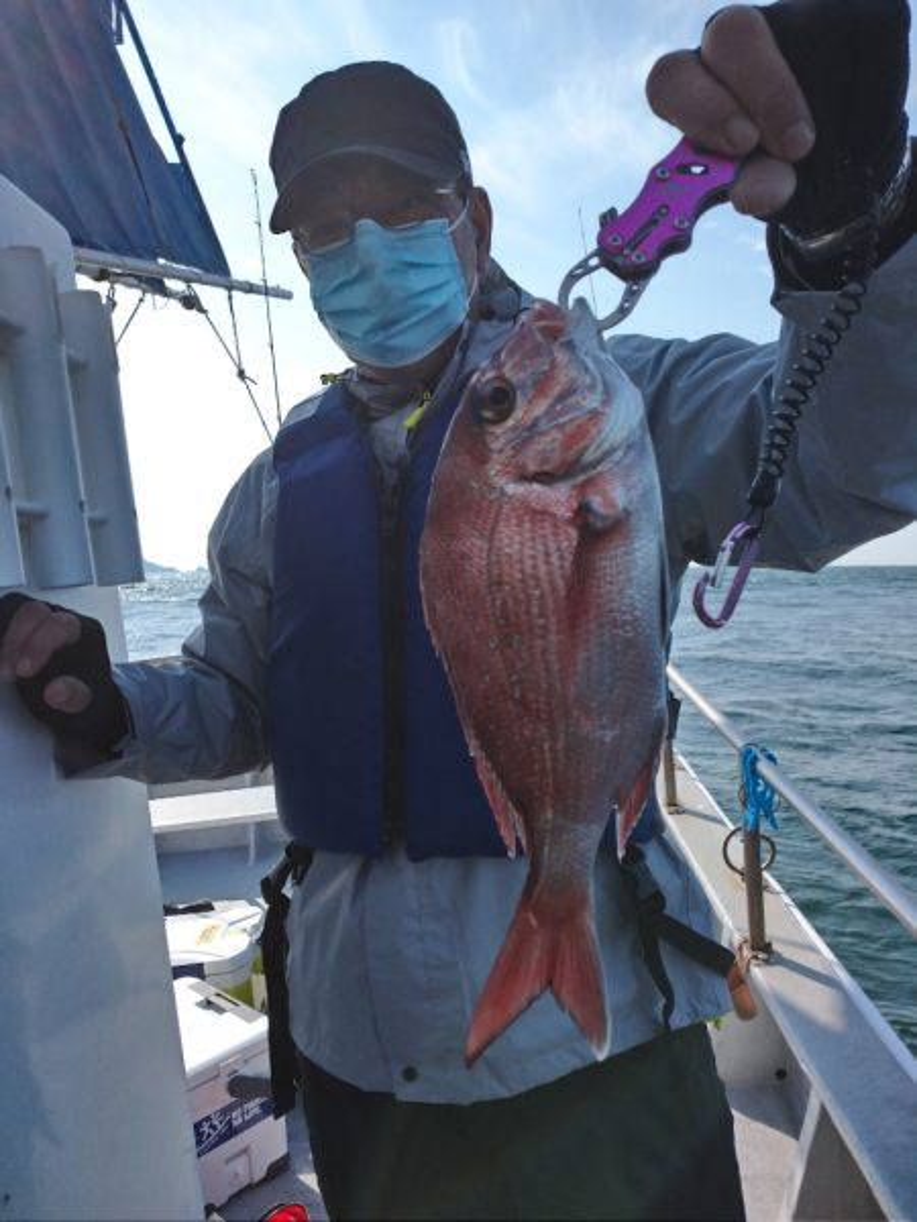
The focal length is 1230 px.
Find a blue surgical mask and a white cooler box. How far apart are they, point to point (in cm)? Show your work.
Blue surgical mask: at (390, 290), depth ≈ 113.3 cm
White cooler box: at (210, 1100), depth ≈ 162.7 cm
Offset across the image ≈ 98.2 cm
Depth offset = 162.7 - 113.3 = 49.4 cm
Straight-line distance = sqrt(offset across the image^2 + depth offset^2) = sqrt(98.2^2 + 49.4^2) = 109.9 cm
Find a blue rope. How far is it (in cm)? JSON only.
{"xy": [757, 791], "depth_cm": 176.7}
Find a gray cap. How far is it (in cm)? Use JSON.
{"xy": [365, 129], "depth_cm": 113.5}
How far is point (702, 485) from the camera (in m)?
1.04
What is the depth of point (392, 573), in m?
1.14
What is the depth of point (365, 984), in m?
1.08
